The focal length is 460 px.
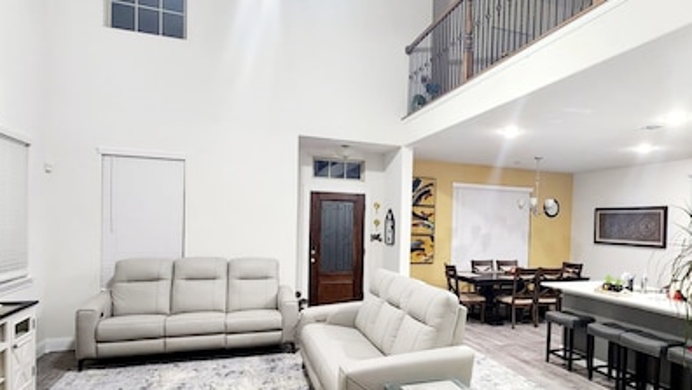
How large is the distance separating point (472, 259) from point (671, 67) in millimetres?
5164

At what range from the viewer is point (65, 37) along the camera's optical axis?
548 cm

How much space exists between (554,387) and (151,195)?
4.68 m

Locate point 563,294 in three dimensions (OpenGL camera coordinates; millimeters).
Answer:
(2471, -1129, -4837)

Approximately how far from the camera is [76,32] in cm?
552

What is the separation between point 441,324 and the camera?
2.89 meters

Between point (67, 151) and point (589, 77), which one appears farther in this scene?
point (67, 151)

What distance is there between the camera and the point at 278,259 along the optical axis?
19.2 feet

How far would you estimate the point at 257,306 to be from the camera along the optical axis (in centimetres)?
515

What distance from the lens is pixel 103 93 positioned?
219 inches

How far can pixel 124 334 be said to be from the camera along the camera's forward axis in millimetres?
4533

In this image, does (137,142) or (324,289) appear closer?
(137,142)

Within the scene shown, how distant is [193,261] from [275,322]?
3.80 ft

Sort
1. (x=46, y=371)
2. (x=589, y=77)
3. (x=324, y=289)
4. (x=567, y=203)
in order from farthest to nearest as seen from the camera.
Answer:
(x=567, y=203) > (x=324, y=289) > (x=46, y=371) > (x=589, y=77)

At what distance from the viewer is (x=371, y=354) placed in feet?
11.1

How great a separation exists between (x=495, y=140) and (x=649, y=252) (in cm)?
337

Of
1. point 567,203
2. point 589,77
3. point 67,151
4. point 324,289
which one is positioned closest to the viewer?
point 589,77

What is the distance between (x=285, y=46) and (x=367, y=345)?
3963mm

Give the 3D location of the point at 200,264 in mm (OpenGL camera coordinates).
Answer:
(-1518, -774, -5264)

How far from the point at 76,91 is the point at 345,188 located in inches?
129

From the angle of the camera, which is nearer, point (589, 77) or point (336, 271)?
point (589, 77)

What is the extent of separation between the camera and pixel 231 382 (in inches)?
160

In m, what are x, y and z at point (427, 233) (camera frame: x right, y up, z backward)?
(1.34, -0.63, -7.32)
